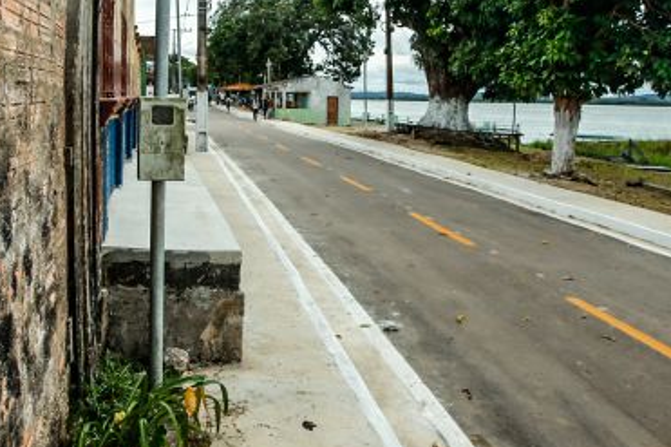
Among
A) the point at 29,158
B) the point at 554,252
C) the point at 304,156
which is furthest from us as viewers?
the point at 304,156

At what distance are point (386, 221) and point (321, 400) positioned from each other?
6.66 m

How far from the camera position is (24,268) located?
2.95 m

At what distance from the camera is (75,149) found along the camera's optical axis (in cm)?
418

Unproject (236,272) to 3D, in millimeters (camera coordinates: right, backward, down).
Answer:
(-757, -5320, 353)

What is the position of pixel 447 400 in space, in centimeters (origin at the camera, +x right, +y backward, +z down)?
(79, -526, 125)

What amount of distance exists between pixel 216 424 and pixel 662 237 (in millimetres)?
8378

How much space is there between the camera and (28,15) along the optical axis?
9.61ft

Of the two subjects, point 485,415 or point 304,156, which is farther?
point 304,156

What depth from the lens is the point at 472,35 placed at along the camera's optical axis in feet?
70.1

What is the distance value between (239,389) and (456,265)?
4.43 meters

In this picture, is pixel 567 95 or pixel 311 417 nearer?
pixel 311 417

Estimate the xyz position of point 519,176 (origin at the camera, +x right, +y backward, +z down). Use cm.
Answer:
(466, -1816, -125)

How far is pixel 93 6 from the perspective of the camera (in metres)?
4.69

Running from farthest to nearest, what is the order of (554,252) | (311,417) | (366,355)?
(554,252) > (366,355) > (311,417)

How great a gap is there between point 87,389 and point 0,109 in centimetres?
238

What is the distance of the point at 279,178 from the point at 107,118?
9817mm

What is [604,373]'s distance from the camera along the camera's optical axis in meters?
5.83

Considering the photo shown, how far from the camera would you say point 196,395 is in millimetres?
4083

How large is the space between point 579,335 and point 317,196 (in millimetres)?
7692

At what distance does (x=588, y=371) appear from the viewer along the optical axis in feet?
19.2

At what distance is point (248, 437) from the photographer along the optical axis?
4454 millimetres

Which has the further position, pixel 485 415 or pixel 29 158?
pixel 485 415
